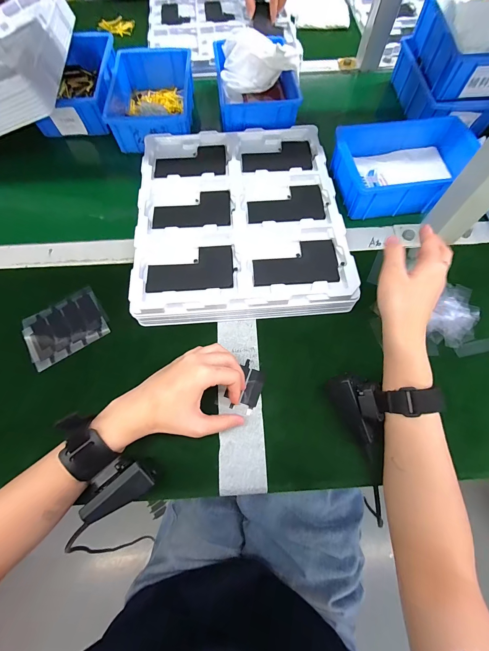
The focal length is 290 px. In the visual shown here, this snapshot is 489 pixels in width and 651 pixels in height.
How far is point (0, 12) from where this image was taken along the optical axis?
0.497m

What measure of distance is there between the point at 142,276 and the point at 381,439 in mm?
327

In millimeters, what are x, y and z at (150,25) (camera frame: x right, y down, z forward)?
(-205, -654, 625)

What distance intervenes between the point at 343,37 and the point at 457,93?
0.361 m

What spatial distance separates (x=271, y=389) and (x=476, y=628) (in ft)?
0.792

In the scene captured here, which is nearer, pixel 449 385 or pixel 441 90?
pixel 449 385

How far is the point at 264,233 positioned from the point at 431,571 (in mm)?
381

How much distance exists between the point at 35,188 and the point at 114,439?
0.620m

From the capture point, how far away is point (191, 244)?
376 millimetres

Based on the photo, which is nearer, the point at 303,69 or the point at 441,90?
the point at 441,90

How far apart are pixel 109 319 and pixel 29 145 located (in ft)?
1.361

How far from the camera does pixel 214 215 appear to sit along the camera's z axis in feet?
1.299

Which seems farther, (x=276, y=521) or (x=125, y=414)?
(x=276, y=521)

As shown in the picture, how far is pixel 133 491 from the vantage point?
274 millimetres

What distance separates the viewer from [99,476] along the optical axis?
10.64 inches

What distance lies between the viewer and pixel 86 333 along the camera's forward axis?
0.366 meters

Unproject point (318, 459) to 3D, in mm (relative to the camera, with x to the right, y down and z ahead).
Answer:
(79, 143, 307)

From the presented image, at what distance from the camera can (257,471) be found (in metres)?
0.306

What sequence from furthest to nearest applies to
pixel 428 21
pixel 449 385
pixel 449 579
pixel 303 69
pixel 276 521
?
pixel 303 69 > pixel 428 21 > pixel 276 521 > pixel 449 385 > pixel 449 579

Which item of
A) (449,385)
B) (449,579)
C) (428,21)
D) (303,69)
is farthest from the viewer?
(303,69)

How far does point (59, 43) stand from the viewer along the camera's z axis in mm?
463

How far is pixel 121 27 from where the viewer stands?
64.5 centimetres

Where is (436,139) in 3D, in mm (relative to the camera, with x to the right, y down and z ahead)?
(307, -299, 460)
